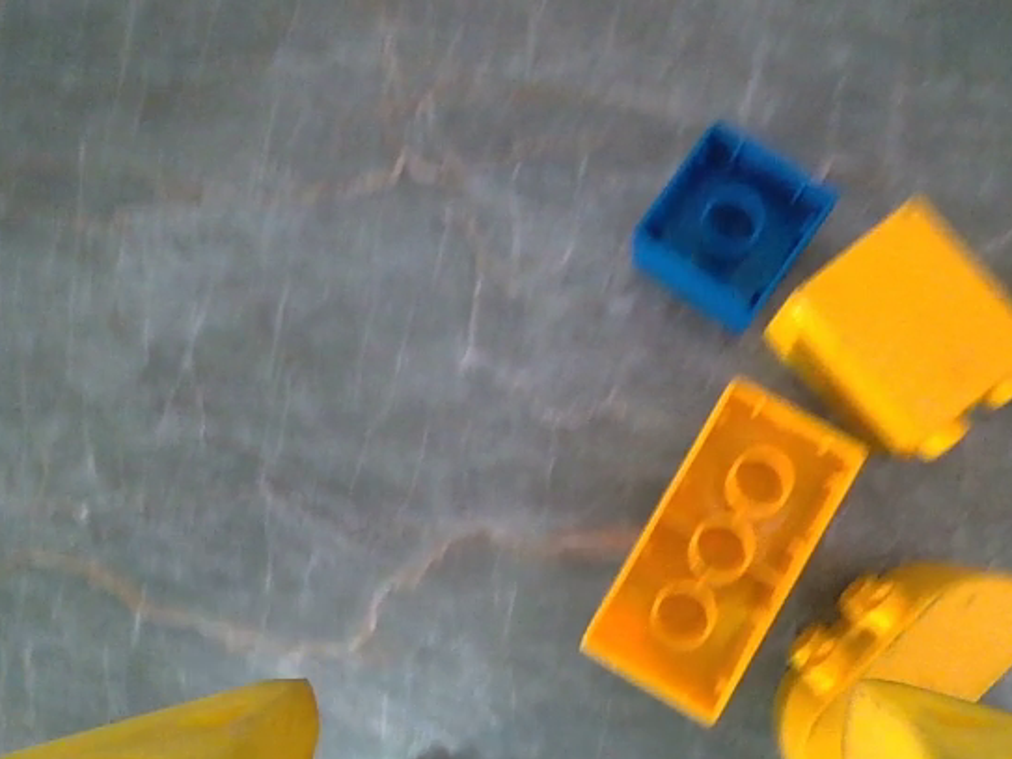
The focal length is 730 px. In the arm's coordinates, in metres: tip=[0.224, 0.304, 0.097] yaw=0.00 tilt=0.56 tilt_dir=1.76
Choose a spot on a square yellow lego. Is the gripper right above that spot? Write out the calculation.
Square yellow lego: at (904, 331)
Where the gripper would land: (614, 636)
Gap right in the picture ~ 0.058 m
Gap up in the picture ~ 0.060 m
Picture right, in the arm's axes = (cos(yaw), sin(yaw)) = (cos(0.00), sin(0.00)) = (1.000, 0.000)
Picture up, in the arm's axes = (-sin(yaw), cos(yaw)) = (0.000, 1.000)
Move = gap right * picture right + gap up * picture up = 0.058 * (1.000, 0.000) + 0.060 * (0.000, 1.000) = (0.058, 0.060) m
Target = tip + move = (0.224, 0.304) + (0.058, 0.060) = (0.282, 0.364) m
Distance to move = sqrt(0.058**2 + 0.060**2) = 0.083 m
Lined up (within 0.02 m)? 0.083 >= 0.02, so no
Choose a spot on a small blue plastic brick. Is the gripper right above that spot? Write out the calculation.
Small blue plastic brick: at (724, 234)
Where the gripper would land: (614, 636)
Gap right in the picture ~ 0.025 m
Gap up in the picture ~ 0.086 m
Picture right, in the arm's axes = (cos(yaw), sin(yaw)) = (cos(0.00), sin(0.00)) = (1.000, 0.000)
Picture up, in the arm's axes = (-sin(yaw), cos(yaw)) = (0.000, 1.000)
Move = gap right * picture right + gap up * picture up = 0.025 * (1.000, 0.000) + 0.086 * (0.000, 1.000) = (0.025, 0.086) m
Target = tip + move = (0.224, 0.304) + (0.025, 0.086) = (0.249, 0.390) m
Distance to move = sqrt(0.025**2 + 0.086**2) = 0.090 m
Lined up (within 0.02 m)? 0.090 >= 0.02, so no
